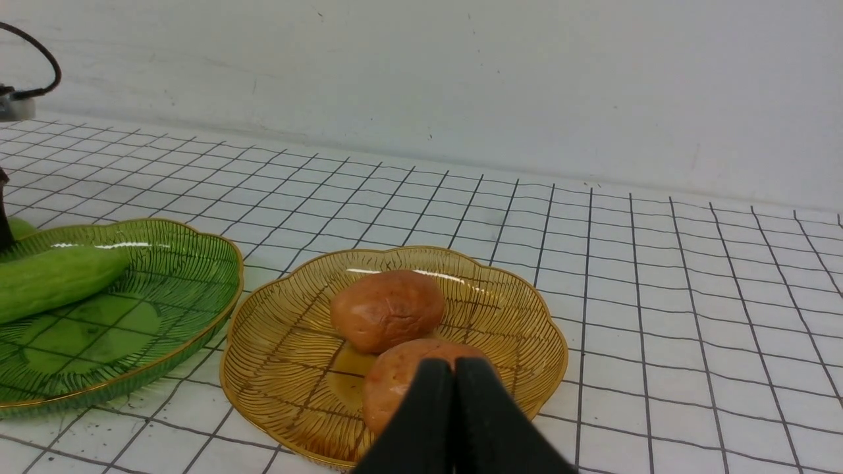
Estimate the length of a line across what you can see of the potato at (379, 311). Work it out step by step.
Actual size ≈ 9.1 cm
Edge pixels: (335, 328), (440, 289)
Apparent size = √((440 - 335)² + (328 - 289)²) = 112 px
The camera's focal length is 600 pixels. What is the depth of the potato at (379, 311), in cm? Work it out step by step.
Depth = focal length × actual size / apparent size = 600 × 9.1 / 112 = 48.8 cm
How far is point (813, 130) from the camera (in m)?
0.702
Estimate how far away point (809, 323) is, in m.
0.542
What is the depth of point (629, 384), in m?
0.469
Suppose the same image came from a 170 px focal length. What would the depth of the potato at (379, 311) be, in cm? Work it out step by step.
Depth = focal length × actual size / apparent size = 170 × 9.1 / 112 = 13.8 cm
